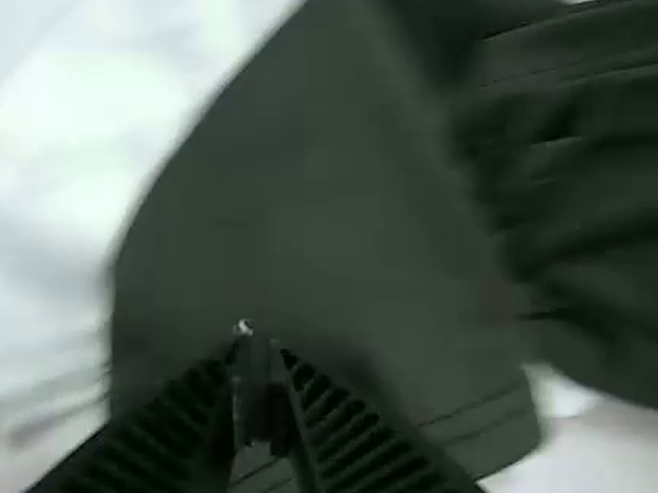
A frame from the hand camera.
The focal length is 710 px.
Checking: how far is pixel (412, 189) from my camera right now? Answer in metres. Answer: 0.21
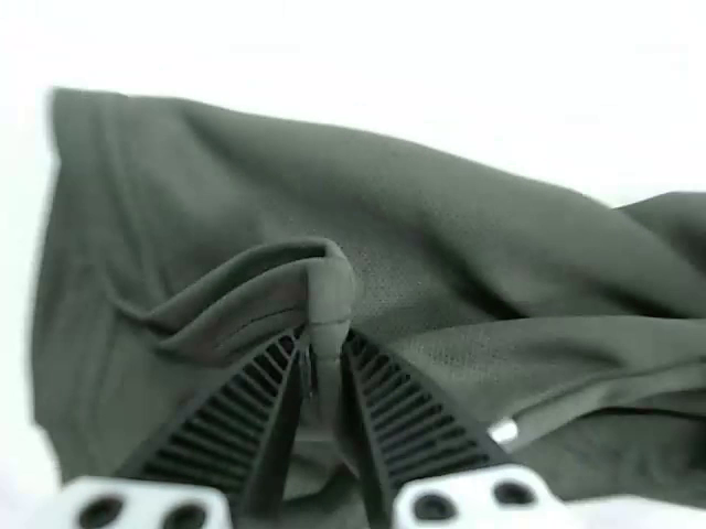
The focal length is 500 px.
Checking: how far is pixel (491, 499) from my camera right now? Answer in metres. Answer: 0.07
